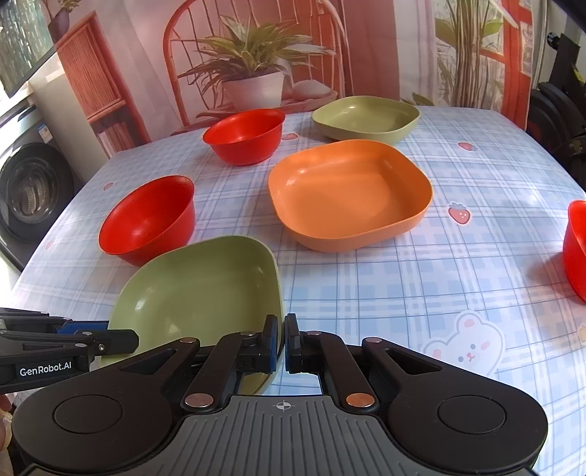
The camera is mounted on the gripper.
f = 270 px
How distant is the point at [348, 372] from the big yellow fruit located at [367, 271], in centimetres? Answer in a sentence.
No big yellow fruit in view, so I can't say.

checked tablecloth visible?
Yes

